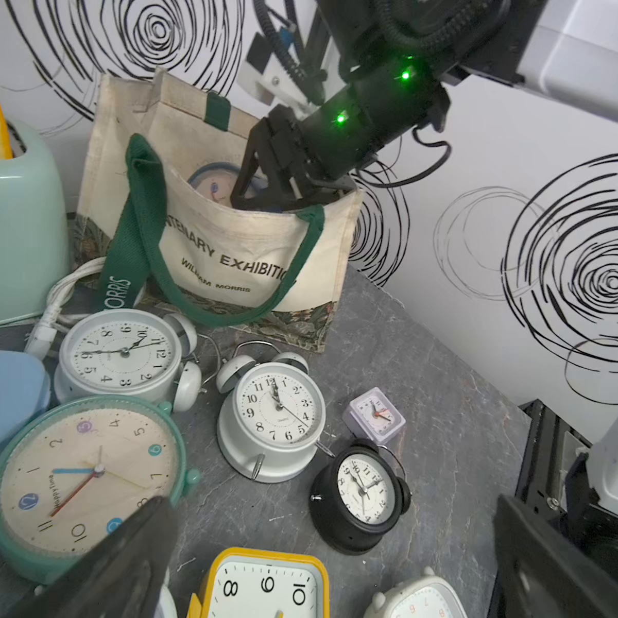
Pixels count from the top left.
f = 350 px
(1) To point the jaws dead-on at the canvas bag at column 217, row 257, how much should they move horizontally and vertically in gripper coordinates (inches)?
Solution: Left 4.8 in and down 1.1 in
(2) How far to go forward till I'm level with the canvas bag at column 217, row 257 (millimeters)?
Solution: 289 mm
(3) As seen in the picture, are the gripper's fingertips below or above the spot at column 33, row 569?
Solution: Above
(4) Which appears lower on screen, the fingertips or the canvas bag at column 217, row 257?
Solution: The fingertips
